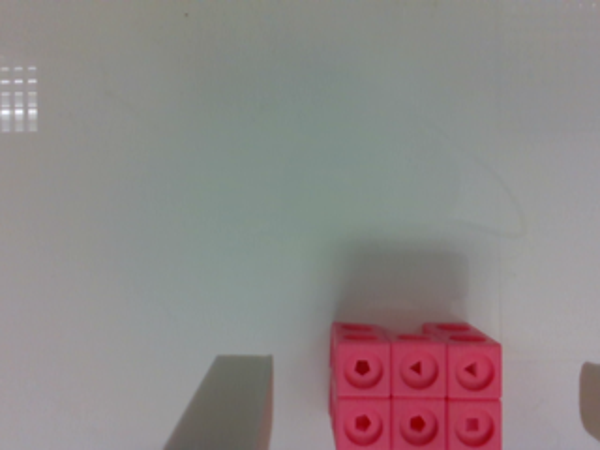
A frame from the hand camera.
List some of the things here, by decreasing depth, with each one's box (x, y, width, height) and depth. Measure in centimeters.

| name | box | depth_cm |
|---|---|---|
| red plastic cube block | [334, 399, 56, 51] | 20.9 |
| red plastic cube block | [392, 399, 54, 51] | 20.9 |
| red plastic cube block | [448, 399, 54, 51] | 20.8 |
| red plastic cube block | [332, 322, 58, 76] | 20.7 |
| red plastic cube block | [390, 334, 56, 64] | 20.6 |
| red plastic cube block | [435, 328, 67, 71] | 20.5 |

